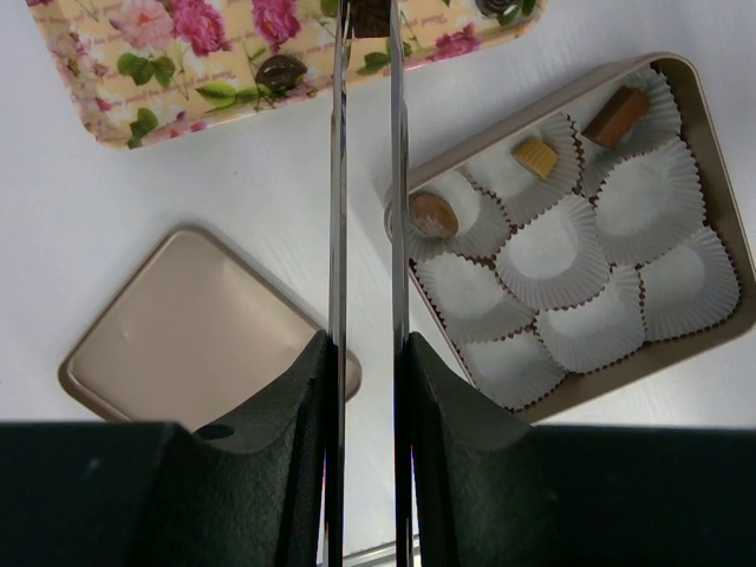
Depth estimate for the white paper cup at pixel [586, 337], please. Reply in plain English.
Approximately 35.0 cm.
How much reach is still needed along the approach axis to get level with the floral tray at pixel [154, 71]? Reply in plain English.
About 21.3 cm.
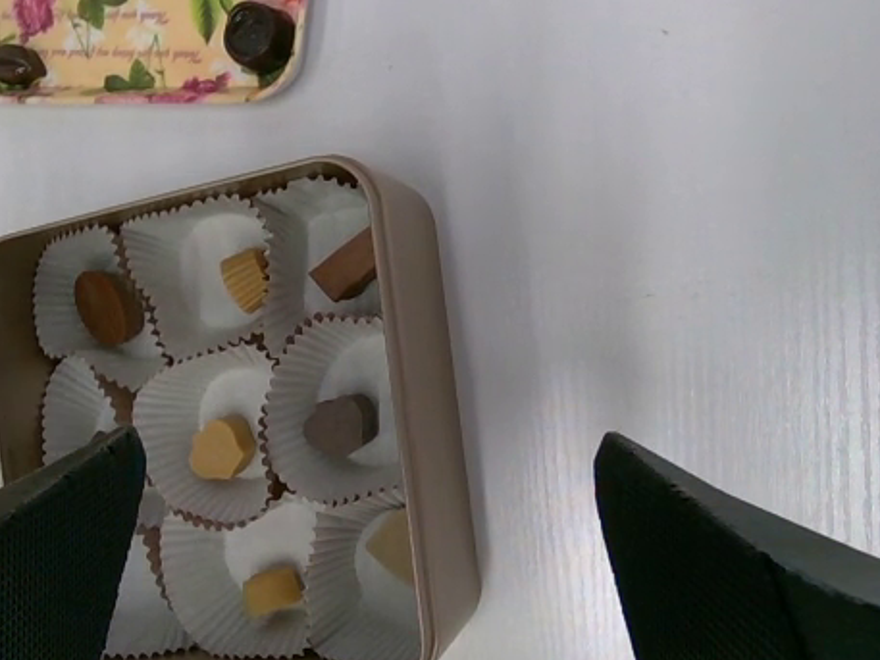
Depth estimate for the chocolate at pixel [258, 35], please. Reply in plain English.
Approximately 30.3 cm.
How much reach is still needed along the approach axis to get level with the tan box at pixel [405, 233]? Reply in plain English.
About 12.0 cm.
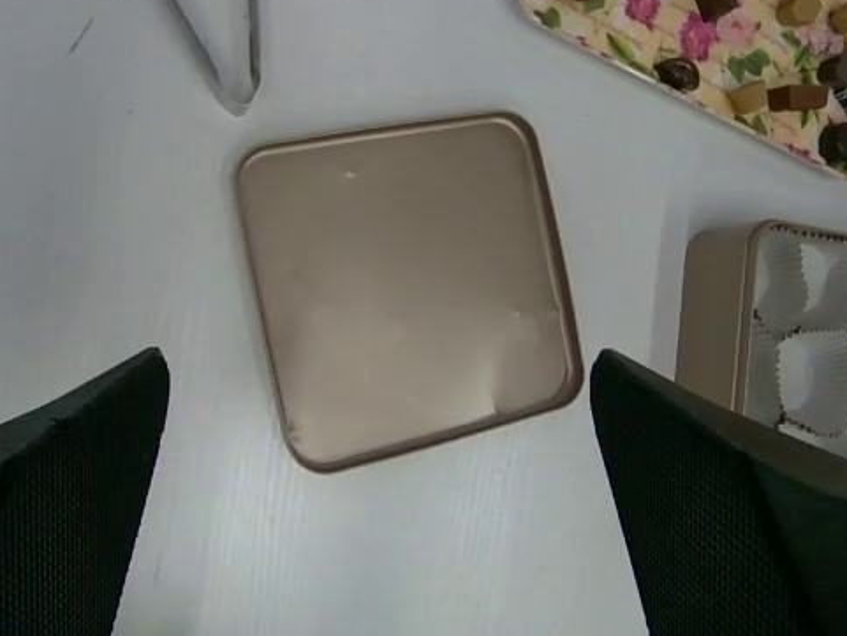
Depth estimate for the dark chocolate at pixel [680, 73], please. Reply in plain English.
Approximately 44.8 cm.
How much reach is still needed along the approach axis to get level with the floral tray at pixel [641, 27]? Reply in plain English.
About 33.9 cm.
